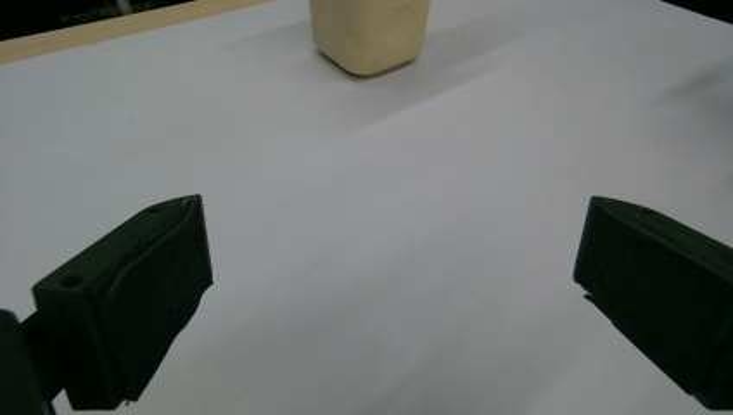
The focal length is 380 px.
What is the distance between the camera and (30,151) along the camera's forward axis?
9.84 inches

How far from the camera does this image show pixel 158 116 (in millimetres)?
279

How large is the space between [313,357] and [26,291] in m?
0.149

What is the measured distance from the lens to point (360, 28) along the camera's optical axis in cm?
28.6

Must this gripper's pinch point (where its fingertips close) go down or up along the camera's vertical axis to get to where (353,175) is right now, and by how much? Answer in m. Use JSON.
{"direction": "up", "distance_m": 0.023}

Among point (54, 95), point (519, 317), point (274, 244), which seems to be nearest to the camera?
point (519, 317)

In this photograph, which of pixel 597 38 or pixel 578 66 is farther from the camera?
pixel 597 38

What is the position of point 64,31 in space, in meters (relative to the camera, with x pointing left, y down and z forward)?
(0.318, -0.185, 0.393)

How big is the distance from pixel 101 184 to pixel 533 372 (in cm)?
26.8

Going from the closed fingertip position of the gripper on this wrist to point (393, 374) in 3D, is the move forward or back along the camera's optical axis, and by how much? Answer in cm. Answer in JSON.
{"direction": "forward", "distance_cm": 5.8}

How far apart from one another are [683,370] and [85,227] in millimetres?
263

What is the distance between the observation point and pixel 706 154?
28.1 centimetres

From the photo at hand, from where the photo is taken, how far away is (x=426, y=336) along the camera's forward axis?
182 mm

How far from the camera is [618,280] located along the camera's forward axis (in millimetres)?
81

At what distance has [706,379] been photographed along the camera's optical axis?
0.064 metres

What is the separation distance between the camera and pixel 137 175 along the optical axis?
240 mm

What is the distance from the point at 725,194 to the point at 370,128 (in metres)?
0.248

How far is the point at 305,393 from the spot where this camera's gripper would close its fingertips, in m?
0.102

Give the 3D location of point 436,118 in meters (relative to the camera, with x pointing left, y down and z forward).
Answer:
(-0.055, -0.070, 0.293)

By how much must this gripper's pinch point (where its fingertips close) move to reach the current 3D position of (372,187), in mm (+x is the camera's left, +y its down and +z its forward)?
(6, -15, 132)

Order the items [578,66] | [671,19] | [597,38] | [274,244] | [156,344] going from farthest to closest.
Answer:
[671,19]
[597,38]
[578,66]
[274,244]
[156,344]

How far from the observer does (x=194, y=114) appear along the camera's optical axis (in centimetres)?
28.2

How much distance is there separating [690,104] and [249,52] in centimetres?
39.4

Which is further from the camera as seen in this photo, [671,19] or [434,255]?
[671,19]

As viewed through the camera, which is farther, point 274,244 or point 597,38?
point 597,38

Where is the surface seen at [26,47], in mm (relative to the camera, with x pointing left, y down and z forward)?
(332, -157, 365)

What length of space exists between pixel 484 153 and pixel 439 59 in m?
0.129
